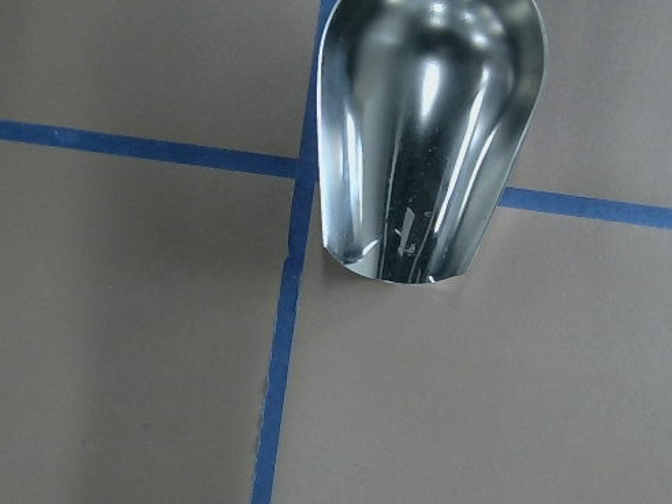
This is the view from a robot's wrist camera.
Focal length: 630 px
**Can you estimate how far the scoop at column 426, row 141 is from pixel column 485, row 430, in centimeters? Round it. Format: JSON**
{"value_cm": 15}

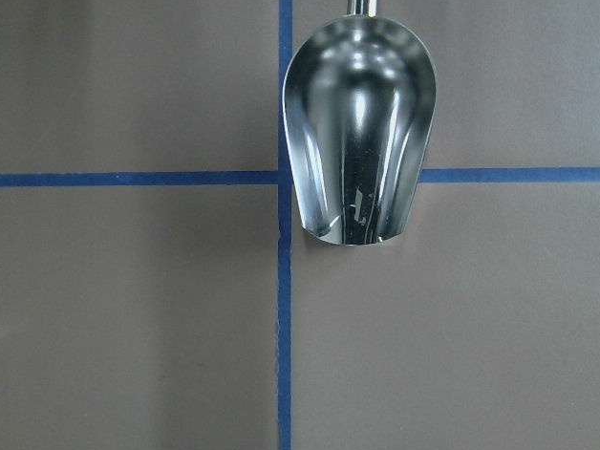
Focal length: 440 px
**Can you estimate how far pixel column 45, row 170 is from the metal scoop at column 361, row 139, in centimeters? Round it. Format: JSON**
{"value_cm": 24}

